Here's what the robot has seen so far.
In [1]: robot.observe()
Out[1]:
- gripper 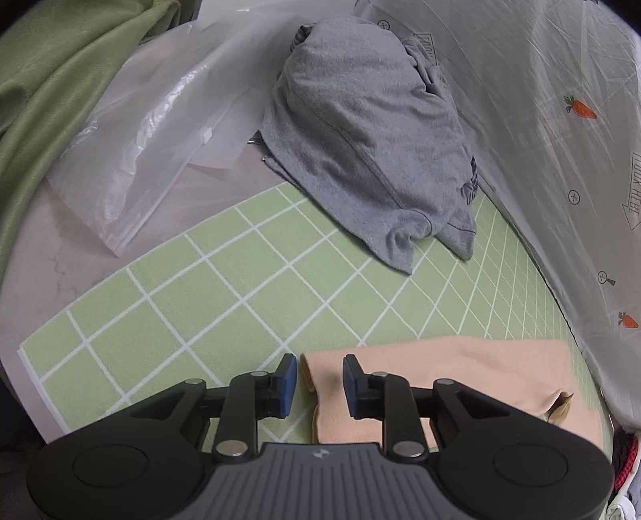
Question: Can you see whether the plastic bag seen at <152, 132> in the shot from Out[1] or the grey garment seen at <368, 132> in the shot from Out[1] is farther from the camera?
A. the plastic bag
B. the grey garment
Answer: B. the grey garment

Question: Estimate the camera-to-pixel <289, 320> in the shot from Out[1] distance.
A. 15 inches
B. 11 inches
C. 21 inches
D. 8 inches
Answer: D. 8 inches

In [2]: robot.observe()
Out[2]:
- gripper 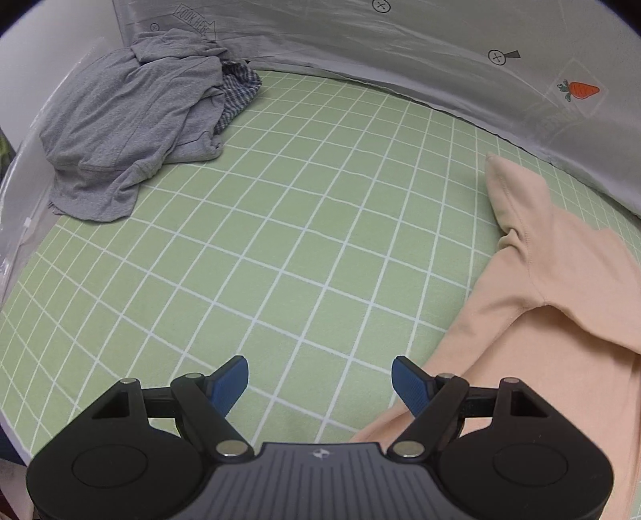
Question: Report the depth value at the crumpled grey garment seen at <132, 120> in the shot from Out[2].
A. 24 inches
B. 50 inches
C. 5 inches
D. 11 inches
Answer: D. 11 inches

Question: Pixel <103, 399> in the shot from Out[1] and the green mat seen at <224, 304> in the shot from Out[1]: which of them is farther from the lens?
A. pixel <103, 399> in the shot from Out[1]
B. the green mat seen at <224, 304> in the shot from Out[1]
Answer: B. the green mat seen at <224, 304> in the shot from Out[1]

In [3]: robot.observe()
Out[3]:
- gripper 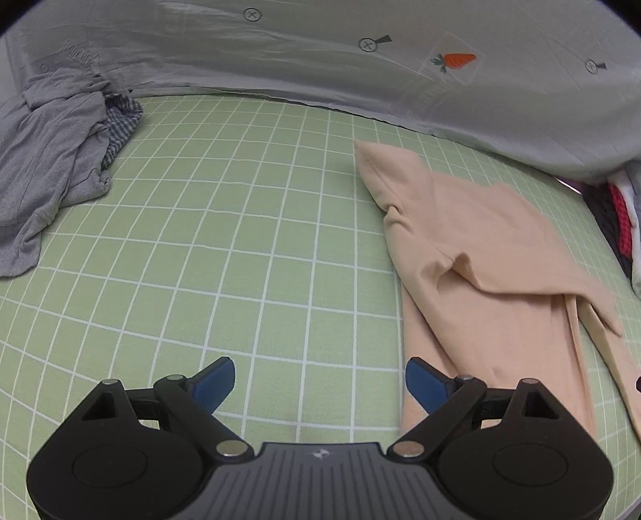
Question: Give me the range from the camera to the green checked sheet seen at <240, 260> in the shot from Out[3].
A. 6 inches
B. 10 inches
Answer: B. 10 inches

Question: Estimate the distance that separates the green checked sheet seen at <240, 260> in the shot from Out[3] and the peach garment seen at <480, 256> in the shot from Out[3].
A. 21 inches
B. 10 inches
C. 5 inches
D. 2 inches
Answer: B. 10 inches

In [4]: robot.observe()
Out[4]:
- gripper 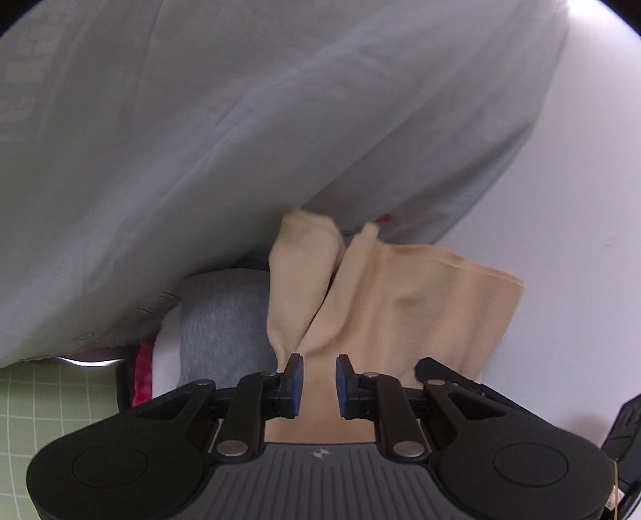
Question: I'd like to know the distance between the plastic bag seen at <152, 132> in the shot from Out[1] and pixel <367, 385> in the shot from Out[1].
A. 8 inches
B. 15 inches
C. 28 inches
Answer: A. 8 inches

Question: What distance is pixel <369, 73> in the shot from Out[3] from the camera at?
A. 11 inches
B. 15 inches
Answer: B. 15 inches

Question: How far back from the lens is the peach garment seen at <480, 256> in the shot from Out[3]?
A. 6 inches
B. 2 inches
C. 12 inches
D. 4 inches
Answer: C. 12 inches

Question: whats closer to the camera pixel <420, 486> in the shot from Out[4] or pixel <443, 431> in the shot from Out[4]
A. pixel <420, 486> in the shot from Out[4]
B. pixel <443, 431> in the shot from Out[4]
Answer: A. pixel <420, 486> in the shot from Out[4]

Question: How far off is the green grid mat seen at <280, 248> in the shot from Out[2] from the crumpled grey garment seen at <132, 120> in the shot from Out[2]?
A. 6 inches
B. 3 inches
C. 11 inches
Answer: C. 11 inches

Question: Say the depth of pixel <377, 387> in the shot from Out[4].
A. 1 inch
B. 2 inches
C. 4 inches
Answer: C. 4 inches

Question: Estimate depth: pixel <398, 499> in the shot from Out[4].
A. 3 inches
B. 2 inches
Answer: B. 2 inches

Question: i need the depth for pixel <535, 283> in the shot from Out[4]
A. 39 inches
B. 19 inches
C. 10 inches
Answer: C. 10 inches

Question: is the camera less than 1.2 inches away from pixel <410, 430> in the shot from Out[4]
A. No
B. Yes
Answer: A. No

